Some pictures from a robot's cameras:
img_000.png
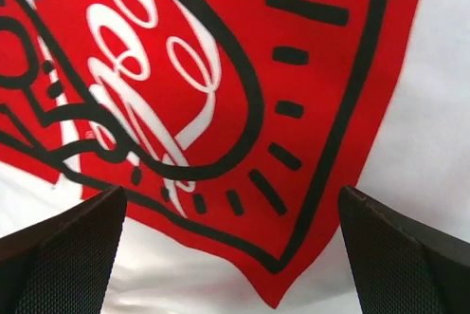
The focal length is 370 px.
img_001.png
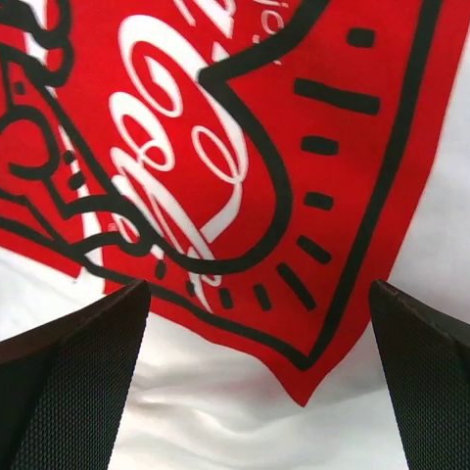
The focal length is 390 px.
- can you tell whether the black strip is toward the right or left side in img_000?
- Right
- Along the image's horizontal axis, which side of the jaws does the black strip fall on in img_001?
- Right
